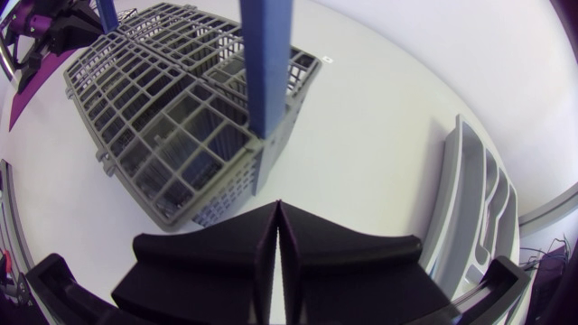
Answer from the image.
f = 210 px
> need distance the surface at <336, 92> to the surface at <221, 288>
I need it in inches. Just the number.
12.0
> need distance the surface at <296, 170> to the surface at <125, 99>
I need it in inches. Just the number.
7.3
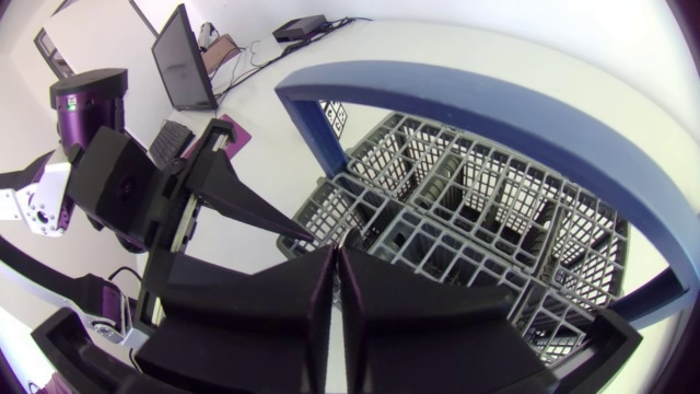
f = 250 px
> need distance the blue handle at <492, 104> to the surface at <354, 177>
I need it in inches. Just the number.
5.2
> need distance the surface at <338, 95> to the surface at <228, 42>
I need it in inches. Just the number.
86.5
